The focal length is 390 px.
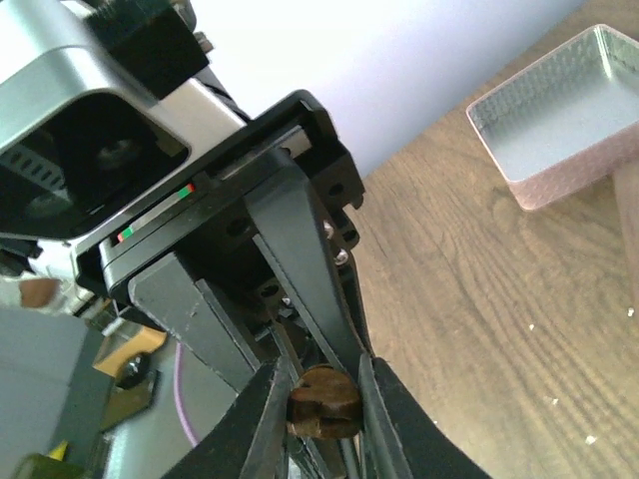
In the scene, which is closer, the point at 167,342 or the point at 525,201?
the point at 525,201

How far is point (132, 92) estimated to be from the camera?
7.4 centimetres

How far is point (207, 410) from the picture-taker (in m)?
0.602

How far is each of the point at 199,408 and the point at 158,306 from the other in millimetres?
581

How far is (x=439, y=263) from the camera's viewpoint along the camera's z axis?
473 millimetres

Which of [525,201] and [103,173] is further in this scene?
[525,201]

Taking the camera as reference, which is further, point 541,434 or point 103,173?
point 541,434

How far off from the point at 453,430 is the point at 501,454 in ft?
0.147

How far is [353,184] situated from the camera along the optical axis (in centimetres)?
15.4

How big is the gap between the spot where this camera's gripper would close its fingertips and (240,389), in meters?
0.026

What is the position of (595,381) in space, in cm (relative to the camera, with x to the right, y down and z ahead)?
(22.3, 11.4, 30.9)

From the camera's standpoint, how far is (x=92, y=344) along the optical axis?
2.655 metres

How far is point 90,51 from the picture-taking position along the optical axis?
0.223ft

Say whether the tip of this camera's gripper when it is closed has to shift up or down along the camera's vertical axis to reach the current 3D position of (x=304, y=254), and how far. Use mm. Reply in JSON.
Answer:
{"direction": "up", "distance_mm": 30}

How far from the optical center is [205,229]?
120 millimetres

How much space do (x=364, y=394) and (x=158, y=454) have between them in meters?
0.680

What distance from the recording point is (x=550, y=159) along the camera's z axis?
44.7cm

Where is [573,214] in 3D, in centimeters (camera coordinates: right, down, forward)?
(26.4, -2.6, 39.7)

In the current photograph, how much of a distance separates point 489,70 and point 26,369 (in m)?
2.819

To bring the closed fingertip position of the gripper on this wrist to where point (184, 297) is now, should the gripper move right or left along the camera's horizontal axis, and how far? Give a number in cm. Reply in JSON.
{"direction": "left", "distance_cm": 4.1}

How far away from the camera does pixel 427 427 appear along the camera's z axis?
0.061 metres

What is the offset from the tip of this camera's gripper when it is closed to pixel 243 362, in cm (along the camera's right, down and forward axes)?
(-2.2, 0.0, 1.2)

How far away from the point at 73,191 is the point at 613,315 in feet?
1.297

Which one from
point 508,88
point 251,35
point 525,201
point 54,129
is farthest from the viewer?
point 251,35

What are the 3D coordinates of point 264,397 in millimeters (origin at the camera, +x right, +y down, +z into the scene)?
(-10, 29, 71)

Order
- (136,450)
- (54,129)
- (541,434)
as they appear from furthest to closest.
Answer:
(136,450)
(541,434)
(54,129)

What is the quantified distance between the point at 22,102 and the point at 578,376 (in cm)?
39.2
